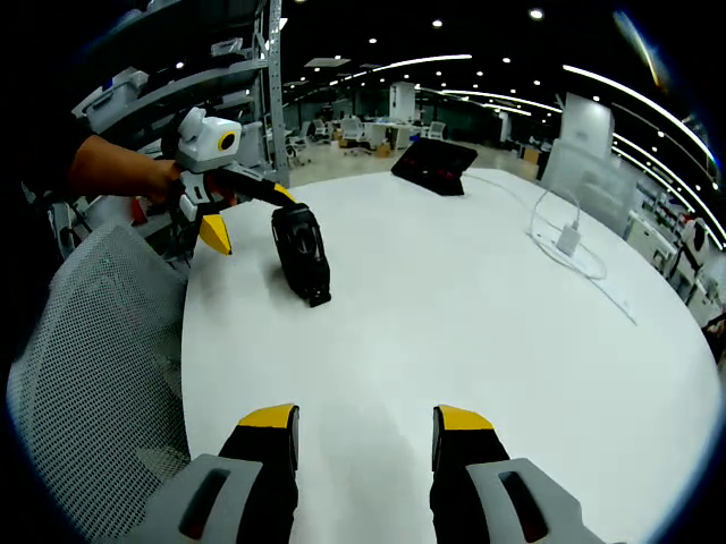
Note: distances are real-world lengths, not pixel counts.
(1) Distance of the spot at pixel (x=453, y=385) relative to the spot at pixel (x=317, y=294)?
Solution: 6.4 inches.
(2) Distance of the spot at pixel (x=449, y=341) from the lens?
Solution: 8.3 inches.
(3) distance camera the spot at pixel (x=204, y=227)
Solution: 8.5 inches.
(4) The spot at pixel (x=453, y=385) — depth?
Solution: 7.0 inches.
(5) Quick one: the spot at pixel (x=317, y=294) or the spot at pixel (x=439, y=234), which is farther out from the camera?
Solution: The spot at pixel (x=439, y=234).
